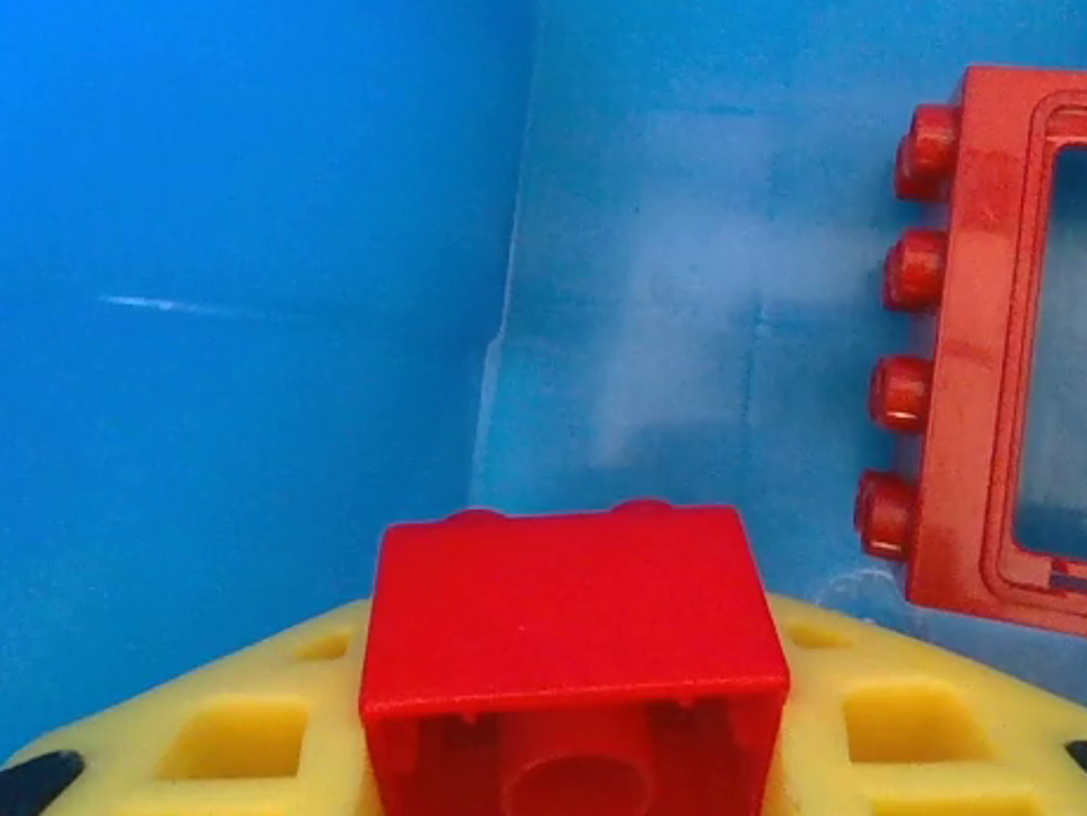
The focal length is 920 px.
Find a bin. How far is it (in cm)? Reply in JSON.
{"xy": [338, 133], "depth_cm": 10.5}
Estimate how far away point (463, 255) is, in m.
0.137
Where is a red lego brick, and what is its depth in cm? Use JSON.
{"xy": [574, 675], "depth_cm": 6.1}
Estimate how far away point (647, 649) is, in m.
0.063
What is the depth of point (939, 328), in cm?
10.7
